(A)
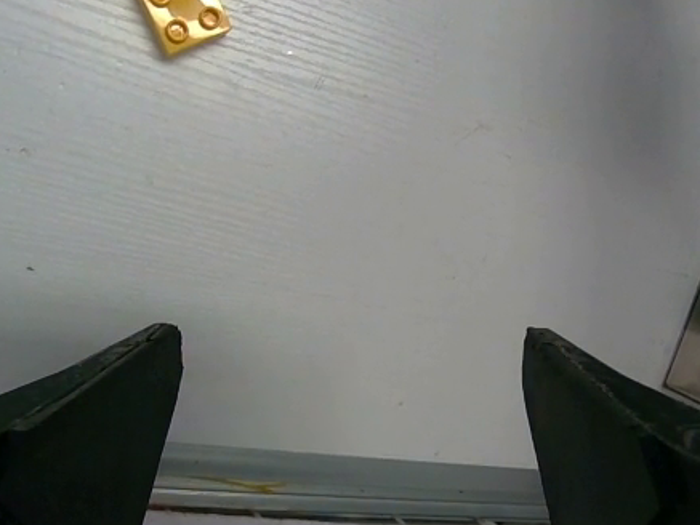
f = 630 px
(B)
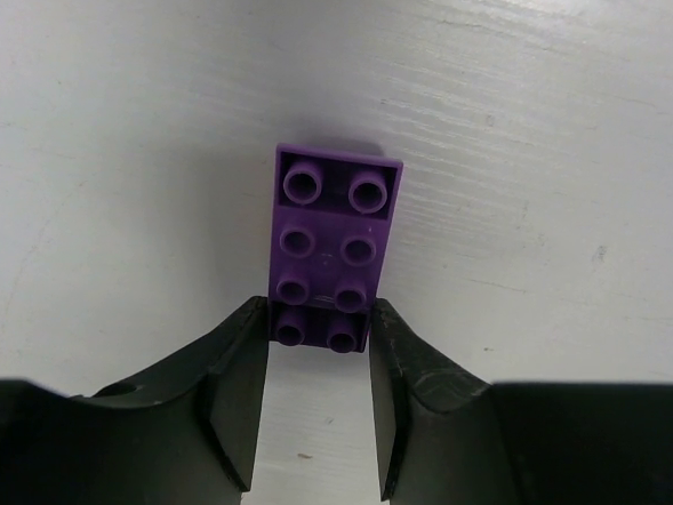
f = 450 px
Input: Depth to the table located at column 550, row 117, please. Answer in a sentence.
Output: The table located at column 550, row 117 sits about 122 millimetres away.
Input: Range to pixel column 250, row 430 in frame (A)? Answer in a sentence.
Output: That's 350 millimetres.
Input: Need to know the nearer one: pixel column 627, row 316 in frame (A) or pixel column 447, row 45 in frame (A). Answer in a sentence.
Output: The nearer one is pixel column 447, row 45 in frame (A).
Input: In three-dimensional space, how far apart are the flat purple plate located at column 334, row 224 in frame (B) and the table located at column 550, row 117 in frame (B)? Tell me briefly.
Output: 66 millimetres or so.
